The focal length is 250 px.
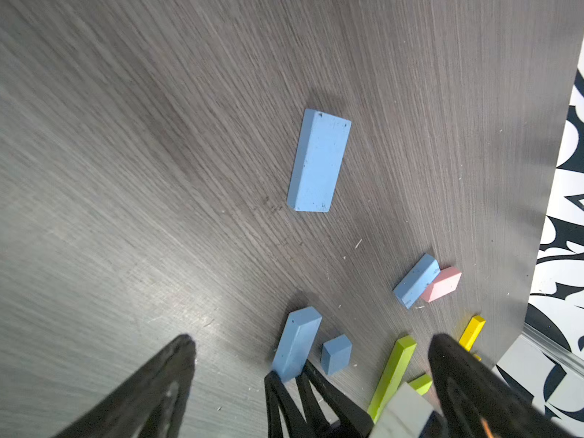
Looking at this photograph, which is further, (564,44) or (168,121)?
(564,44)

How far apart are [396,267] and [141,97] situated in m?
0.263

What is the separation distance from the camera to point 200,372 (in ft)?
0.652

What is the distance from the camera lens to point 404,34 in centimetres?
16.5

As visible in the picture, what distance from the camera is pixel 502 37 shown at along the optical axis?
210 millimetres

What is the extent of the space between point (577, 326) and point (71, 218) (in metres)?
1.042

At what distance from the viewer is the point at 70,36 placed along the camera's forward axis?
0.102 m

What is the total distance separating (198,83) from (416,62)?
159 millimetres

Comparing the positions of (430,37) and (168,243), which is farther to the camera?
(430,37)

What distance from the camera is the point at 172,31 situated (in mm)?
114

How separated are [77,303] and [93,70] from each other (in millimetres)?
111

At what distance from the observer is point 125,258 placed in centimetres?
14.3

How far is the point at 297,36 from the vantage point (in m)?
0.137

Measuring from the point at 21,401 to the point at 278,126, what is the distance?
20.3cm

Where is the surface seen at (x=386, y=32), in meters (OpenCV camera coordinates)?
(0.064, -0.118, 0.158)

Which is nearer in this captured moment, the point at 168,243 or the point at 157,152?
the point at 157,152

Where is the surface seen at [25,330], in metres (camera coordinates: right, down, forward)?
(-0.134, 0.053, 0.136)

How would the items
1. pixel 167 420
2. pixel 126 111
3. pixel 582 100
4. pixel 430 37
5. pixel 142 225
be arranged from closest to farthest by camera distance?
pixel 167 420 < pixel 126 111 < pixel 142 225 < pixel 430 37 < pixel 582 100

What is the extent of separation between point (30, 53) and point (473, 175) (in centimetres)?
35.8

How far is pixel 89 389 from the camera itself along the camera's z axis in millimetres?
164

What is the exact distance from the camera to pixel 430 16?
16.8 centimetres

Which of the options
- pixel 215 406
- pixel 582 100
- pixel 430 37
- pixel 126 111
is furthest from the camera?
pixel 582 100

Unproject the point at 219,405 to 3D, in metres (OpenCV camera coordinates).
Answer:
(-0.062, 0.151, 0.223)
